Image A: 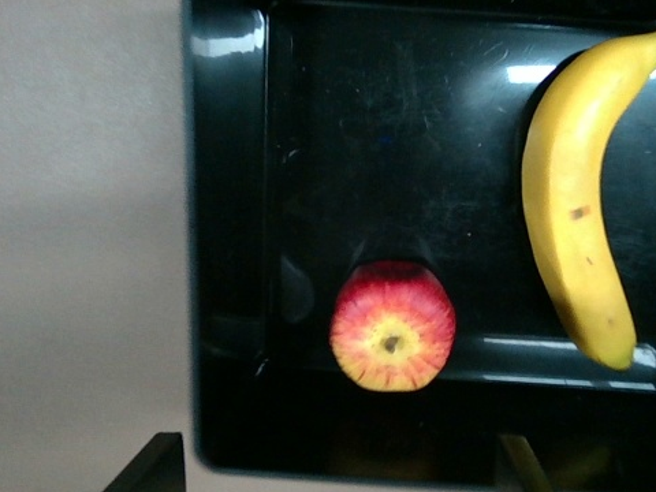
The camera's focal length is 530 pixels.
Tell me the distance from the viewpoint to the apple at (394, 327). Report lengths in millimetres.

263

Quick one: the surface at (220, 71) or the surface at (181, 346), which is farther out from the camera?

surface at (181, 346)

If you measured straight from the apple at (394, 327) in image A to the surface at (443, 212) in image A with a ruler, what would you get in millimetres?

87

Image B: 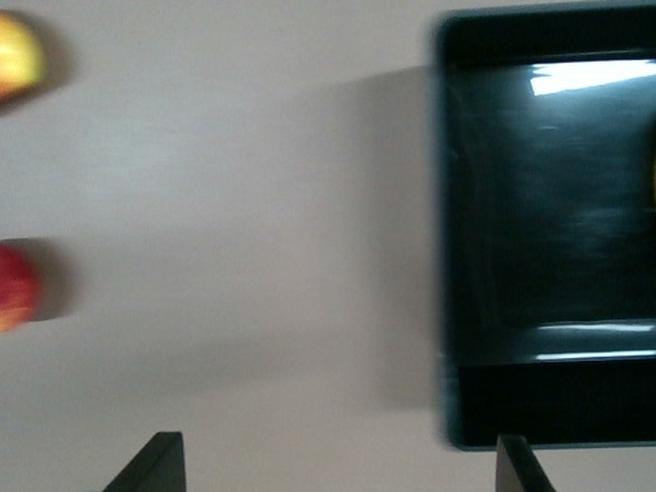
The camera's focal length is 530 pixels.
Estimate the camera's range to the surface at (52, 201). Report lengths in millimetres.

417

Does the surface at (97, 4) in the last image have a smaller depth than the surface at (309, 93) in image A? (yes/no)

no

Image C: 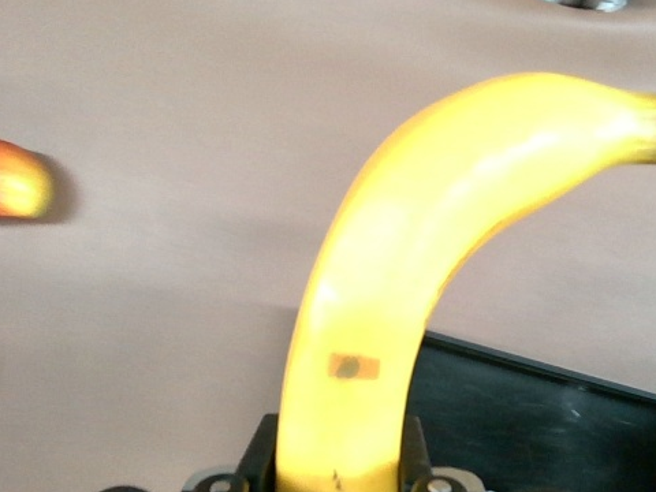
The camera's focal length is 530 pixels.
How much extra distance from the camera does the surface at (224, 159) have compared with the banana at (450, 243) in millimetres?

331

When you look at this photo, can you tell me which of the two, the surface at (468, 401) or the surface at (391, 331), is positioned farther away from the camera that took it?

surface at (468, 401)

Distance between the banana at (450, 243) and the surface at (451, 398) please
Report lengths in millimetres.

333

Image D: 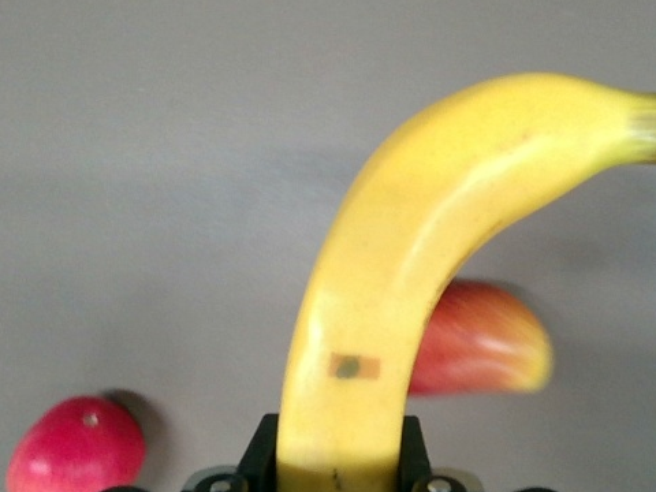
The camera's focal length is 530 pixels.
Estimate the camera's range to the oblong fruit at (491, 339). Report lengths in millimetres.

269

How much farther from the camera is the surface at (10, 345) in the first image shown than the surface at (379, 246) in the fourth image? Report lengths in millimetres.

243

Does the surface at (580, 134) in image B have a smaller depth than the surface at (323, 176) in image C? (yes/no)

yes

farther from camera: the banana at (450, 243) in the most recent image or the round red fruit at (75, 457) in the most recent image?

round red fruit

